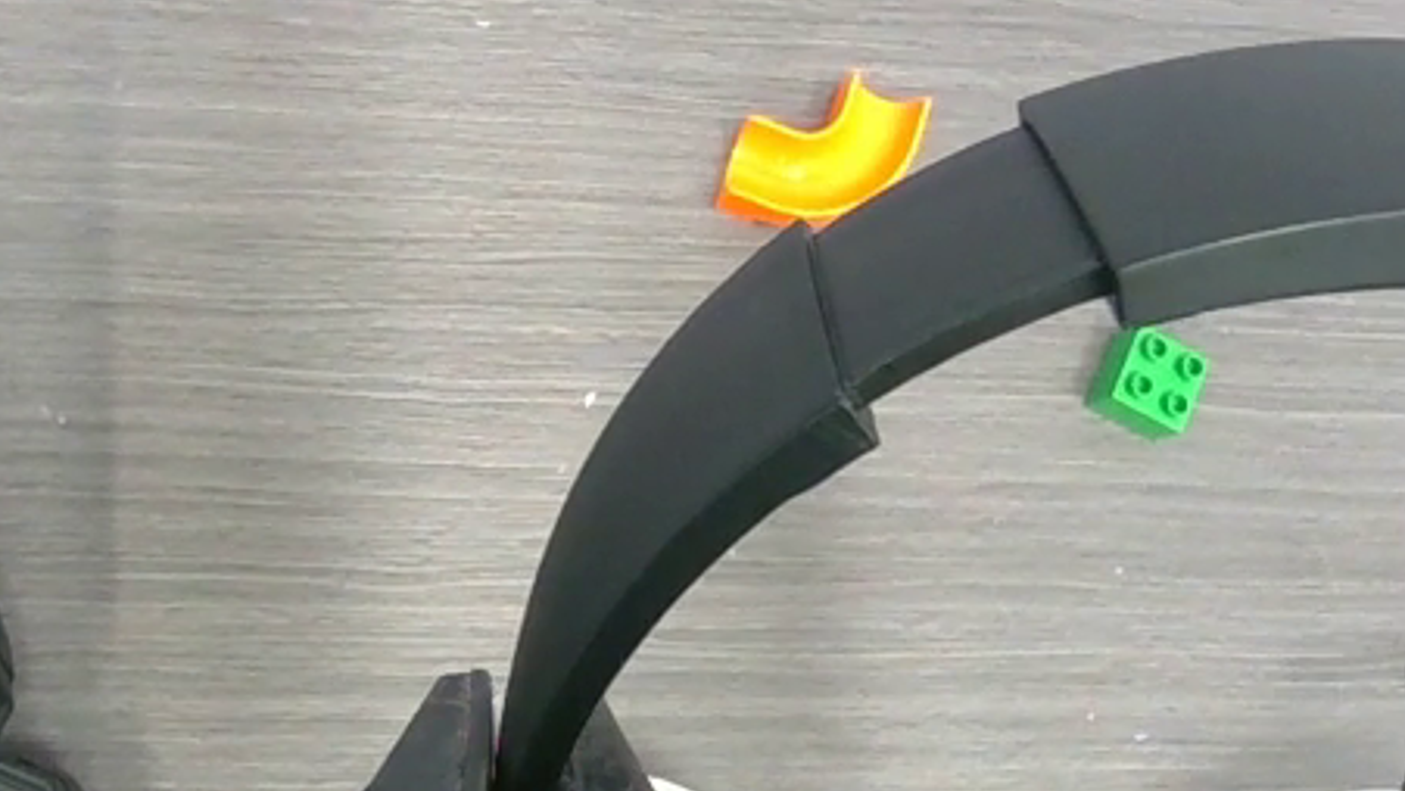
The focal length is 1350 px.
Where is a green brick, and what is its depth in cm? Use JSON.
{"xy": [1151, 375], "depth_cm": 50.8}
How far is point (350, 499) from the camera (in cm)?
47.8
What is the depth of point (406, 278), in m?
0.487
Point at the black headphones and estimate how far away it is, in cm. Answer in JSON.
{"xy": [1306, 169], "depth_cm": 8.6}
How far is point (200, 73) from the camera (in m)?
0.482
